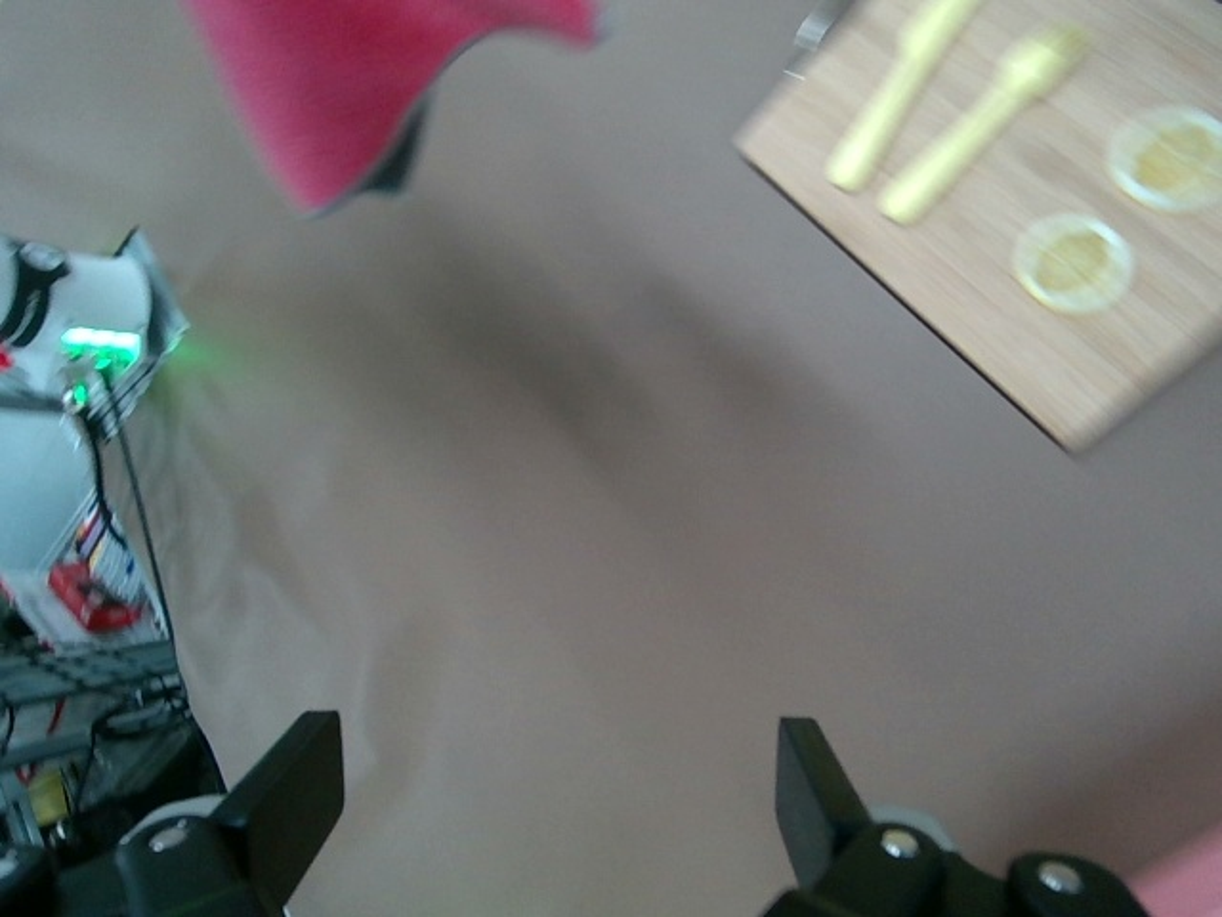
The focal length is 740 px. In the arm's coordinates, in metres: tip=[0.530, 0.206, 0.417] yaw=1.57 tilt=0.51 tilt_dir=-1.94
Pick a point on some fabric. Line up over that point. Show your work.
Fabric: pixel (329, 77)
Spot straight below the gripper: (865, 570)
Gap right in the picture: about -0.158 m
Gap up in the picture: about 0.235 m
Picture right, in the arm's axes = (cos(yaw), sin(yaw)) = (cos(1.57), sin(1.57)) = (0.001, 1.000)
Picture up, in the arm's axes = (-sin(yaw), cos(yaw)) = (-1.000, 0.001)
Move = gap right * picture right + gap up * picture up = -0.158 * (0.001, 1.000) + 0.235 * (-1.000, 0.001) = (-0.235, -0.158) m
Goal = tip + move = (0.530, 0.206) + (-0.235, -0.158) = (0.295, 0.048) m
Length of the move = sqrt((-0.235)^2 + (-0.158)^2) = 0.283 m
Lined up before the move (within 0.02 m)? 0.283 >= 0.02, so no
